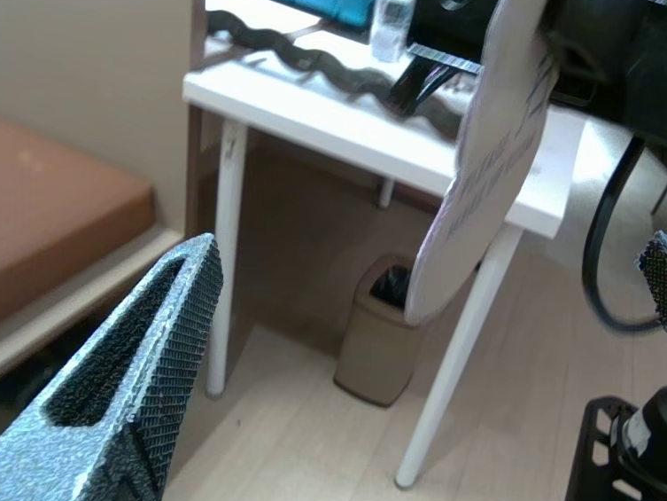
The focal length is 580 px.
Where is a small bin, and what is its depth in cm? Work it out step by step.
Pixel: (382, 341)
Edge pixels: (367, 401), (404, 257)
Size in the image = √((404 − 367)² + (401 − 257)²) = 149 px
Actual size ≈ 35.1 cm
Distance = focal length × actual size / size in the image = 580 × 35.1 / 149 = 136.6 cm
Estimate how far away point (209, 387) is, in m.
1.264
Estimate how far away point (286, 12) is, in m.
1.169
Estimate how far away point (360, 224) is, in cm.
199.1
